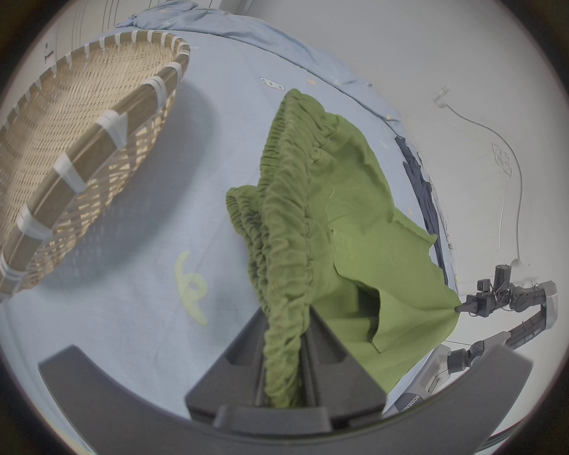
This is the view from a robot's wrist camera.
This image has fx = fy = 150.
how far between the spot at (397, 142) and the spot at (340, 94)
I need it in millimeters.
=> 401 mm.
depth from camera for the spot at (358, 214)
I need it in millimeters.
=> 178 mm.
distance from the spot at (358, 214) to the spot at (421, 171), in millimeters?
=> 817 mm.
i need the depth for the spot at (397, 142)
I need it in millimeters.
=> 585 mm.
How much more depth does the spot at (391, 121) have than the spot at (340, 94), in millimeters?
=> 183 mm.
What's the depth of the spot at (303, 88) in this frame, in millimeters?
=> 279 mm.
